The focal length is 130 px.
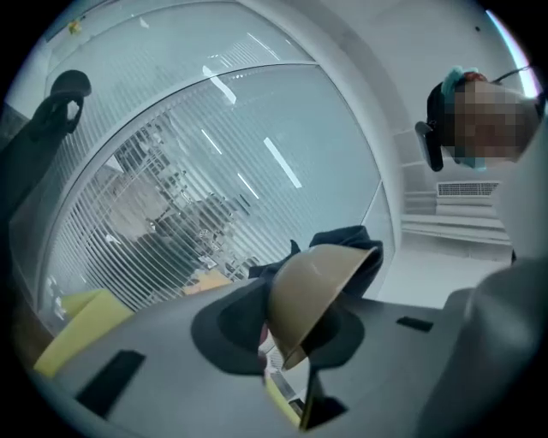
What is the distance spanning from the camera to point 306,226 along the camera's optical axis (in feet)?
1.821

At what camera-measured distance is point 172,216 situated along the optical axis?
33.1 cm

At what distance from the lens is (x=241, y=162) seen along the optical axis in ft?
1.361

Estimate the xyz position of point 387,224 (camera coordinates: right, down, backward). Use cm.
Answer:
(113.2, 6.3, -105.2)

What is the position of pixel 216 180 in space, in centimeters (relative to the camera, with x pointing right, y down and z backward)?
(-18.5, -12.2, -38.2)

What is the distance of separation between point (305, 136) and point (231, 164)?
0.373m

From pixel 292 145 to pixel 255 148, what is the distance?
0.170 meters

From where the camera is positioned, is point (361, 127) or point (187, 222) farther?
point (361, 127)

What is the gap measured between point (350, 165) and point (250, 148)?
62.5 cm

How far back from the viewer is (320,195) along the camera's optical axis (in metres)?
0.584

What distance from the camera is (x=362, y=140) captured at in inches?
30.81

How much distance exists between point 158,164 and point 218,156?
191 millimetres

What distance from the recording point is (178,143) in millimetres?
316

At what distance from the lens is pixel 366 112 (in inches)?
29.00

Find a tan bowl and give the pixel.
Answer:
(319,291)

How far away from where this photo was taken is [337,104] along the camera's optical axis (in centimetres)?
65.1

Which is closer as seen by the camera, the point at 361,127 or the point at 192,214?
the point at 192,214

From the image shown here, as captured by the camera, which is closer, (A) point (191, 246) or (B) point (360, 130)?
(A) point (191, 246)
